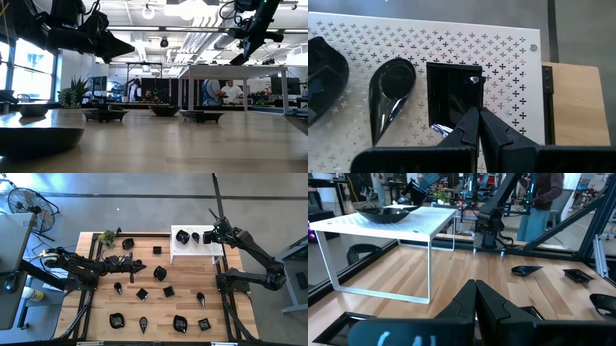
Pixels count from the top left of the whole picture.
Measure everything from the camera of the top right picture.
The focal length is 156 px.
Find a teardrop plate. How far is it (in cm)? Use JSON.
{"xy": [392, 96], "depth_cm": 16.3}
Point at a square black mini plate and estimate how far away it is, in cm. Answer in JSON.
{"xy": [453, 91], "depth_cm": 12.5}
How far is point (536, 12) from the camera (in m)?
1.283
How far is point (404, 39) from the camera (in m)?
0.202
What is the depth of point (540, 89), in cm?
17.5
